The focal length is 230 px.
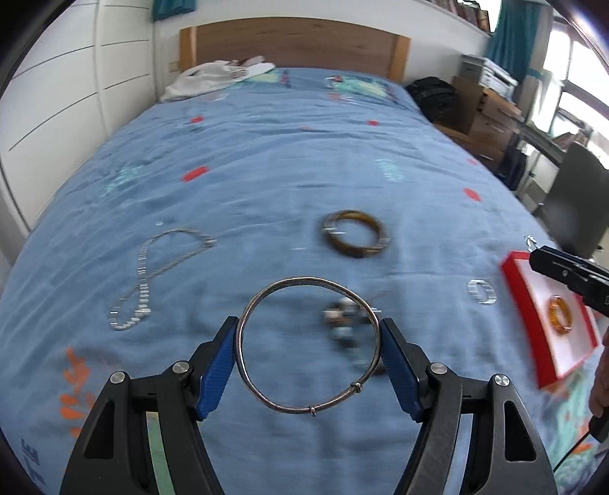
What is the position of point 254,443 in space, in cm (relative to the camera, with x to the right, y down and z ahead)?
(-4.1, 13.9, 13.3)

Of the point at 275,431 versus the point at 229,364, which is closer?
the point at 229,364

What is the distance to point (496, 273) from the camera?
258mm

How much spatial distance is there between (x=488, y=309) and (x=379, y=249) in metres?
0.159

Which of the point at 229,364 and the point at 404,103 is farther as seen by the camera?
the point at 404,103

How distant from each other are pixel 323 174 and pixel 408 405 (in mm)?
346

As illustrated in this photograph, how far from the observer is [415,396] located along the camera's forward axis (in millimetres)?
64

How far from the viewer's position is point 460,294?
22.7 cm

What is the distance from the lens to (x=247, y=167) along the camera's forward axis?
0.355 m

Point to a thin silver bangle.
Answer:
(301,281)

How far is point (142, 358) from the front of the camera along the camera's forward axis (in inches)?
6.12

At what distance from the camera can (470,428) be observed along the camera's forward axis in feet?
0.437

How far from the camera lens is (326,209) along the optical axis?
29.7cm

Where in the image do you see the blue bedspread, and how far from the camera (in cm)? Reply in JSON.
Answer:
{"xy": [305, 171], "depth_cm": 36.0}

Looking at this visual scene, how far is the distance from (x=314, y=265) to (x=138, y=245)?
0.711 feet

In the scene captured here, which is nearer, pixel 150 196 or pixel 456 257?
pixel 456 257

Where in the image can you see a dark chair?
(575,198)

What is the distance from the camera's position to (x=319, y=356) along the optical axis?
0.599ft

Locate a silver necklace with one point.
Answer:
[145, 274]

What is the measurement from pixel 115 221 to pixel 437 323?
434 millimetres

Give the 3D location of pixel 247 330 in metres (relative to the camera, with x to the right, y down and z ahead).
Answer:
(-0.053, 0.061, 0.191)

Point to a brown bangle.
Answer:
[358,253]
